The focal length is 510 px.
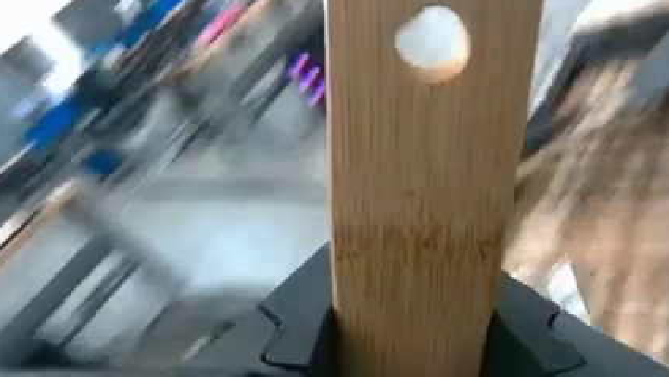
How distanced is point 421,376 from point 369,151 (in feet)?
0.121

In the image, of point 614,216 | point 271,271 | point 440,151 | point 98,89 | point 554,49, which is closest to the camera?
point 440,151

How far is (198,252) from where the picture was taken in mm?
3277

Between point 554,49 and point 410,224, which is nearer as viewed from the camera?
point 410,224

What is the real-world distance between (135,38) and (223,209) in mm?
1308

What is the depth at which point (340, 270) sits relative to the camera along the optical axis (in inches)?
2.80

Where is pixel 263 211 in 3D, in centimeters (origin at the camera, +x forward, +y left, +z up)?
(313.8, 43.0, -14.0)

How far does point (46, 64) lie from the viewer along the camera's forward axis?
3324mm

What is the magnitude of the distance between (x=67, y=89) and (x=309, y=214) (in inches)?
75.00

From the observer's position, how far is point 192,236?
3528 millimetres

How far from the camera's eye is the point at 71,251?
2829 millimetres

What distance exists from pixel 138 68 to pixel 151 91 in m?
0.166

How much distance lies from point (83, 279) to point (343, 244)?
3059 mm

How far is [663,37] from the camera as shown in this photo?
0.601 metres

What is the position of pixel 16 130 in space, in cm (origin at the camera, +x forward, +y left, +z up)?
(328.3, 200.7, 36.4)

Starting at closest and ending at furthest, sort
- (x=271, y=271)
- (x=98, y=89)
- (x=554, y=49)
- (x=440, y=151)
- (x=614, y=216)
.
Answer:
(x=440, y=151) < (x=614, y=216) < (x=554, y=49) < (x=271, y=271) < (x=98, y=89)

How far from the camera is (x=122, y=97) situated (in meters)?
3.528

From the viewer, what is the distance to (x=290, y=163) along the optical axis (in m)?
3.444

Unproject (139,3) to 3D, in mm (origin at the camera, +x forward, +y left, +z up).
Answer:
(3493, 1316, 1248)

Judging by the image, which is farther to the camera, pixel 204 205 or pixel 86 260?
pixel 204 205

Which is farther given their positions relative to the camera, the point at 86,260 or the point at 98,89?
the point at 98,89

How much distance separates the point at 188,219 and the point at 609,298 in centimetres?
357.2

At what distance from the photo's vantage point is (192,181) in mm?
4115
